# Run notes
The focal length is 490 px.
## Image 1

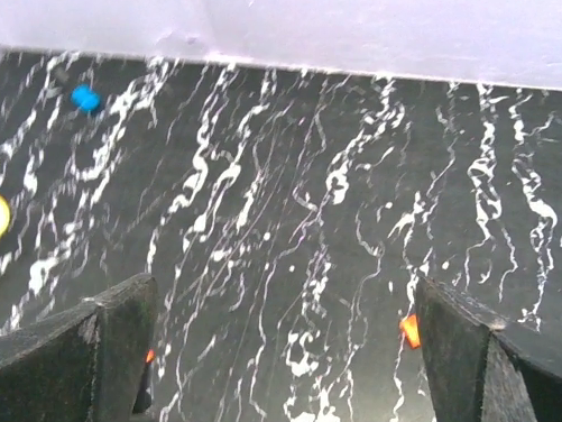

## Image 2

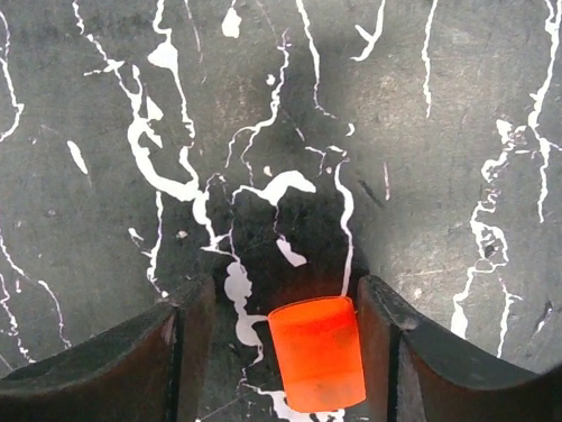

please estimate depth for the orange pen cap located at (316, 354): 5.5 inches
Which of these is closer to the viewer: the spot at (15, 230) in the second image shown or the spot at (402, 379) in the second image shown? The spot at (402, 379) in the second image shown
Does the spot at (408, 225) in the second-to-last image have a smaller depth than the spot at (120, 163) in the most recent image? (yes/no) No
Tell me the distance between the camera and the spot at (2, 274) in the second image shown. 6.1 inches
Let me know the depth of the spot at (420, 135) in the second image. 5.6 inches
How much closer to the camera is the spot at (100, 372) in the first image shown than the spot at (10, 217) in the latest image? 1.7 inches
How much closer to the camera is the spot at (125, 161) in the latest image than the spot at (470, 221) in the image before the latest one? 13.7 inches
